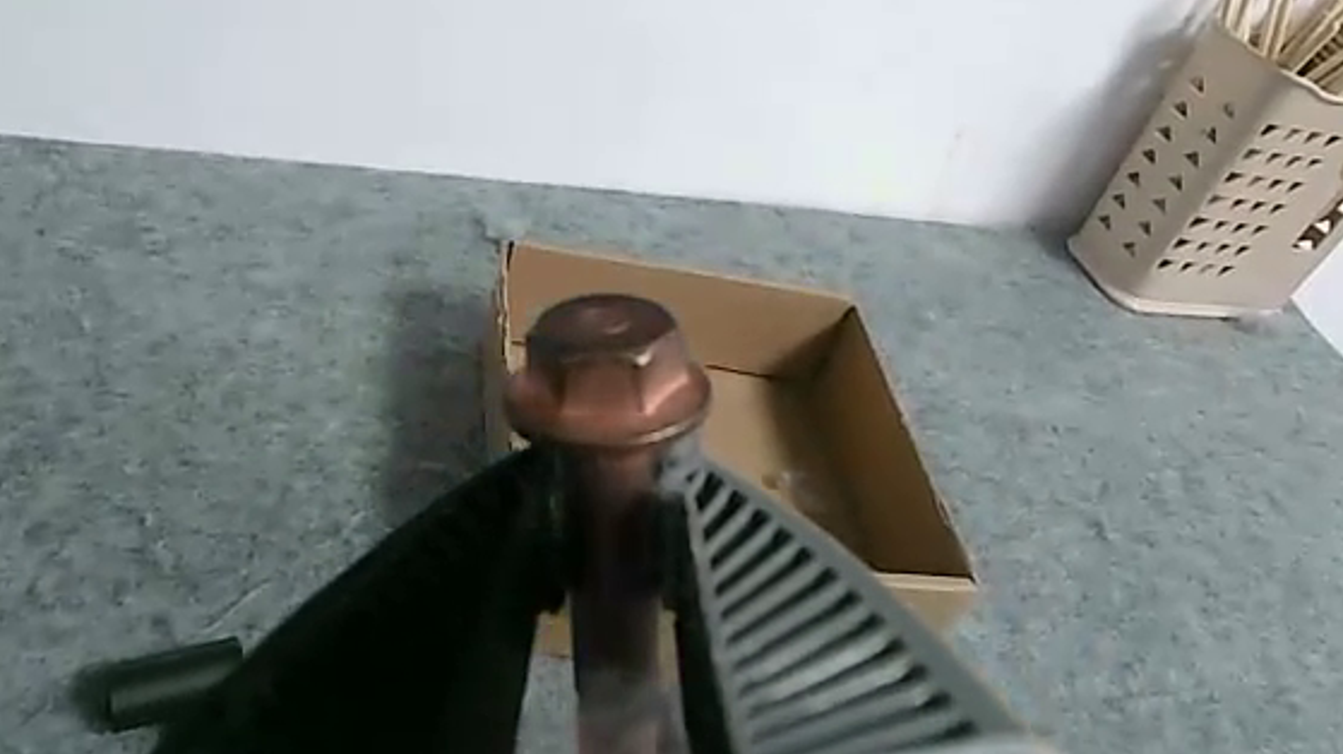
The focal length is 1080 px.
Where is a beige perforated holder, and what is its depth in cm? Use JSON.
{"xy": [1226, 176], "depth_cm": 57.8}
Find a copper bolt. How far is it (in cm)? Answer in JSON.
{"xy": [604, 383], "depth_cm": 10.0}
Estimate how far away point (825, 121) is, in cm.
58.1
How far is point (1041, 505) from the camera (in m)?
0.48
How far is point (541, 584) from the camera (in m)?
0.11
